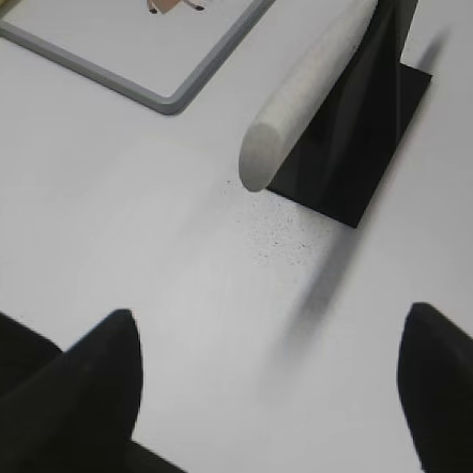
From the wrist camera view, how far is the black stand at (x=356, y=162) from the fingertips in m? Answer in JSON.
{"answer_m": 0.280}
